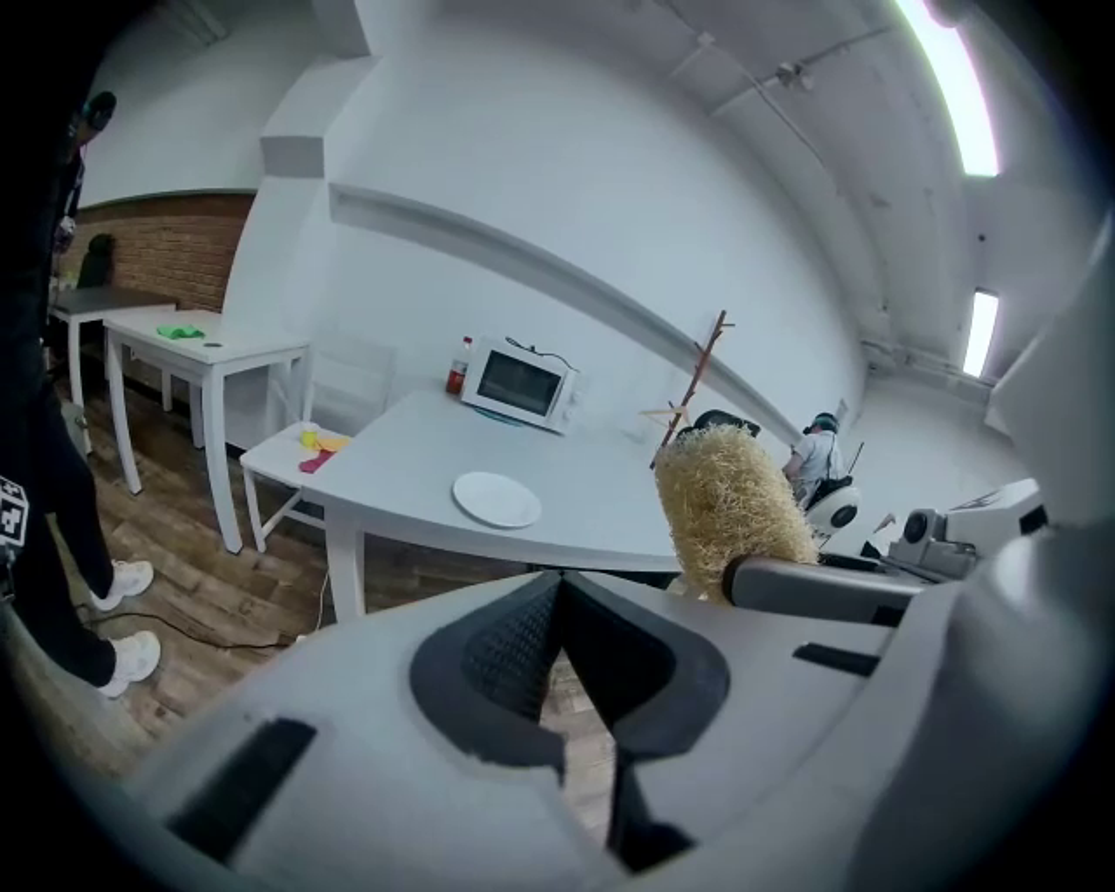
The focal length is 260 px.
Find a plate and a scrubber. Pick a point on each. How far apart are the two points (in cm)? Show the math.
Plate: pixel (495, 502), depth ≈ 42.4 cm
Scrubber: pixel (732, 506), depth ≈ 10.2 cm
Offset in the image plane ≈ 19.3 cm
Depth offset = 42.4 - 10.2 = 32.2 cm
Straight-line distance = √(offset in the image plane² + depth offset²) = √(19.3² + 32.2²) = 37.5 cm
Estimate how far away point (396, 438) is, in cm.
48.9
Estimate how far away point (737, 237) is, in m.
1.237
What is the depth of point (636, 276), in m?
1.204
